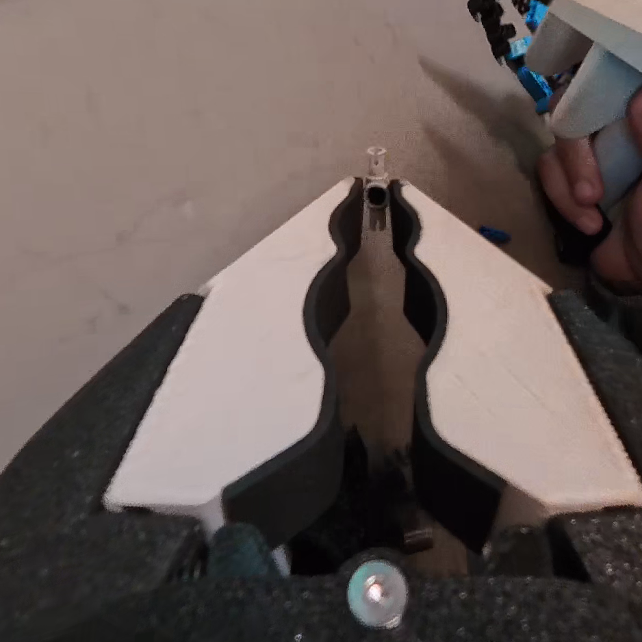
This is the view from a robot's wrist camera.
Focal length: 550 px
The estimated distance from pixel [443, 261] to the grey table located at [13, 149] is 0.08 m.
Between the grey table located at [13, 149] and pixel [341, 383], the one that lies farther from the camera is pixel [341, 383].
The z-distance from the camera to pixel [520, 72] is 0.28 m.
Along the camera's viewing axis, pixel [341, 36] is 0.18 m out.
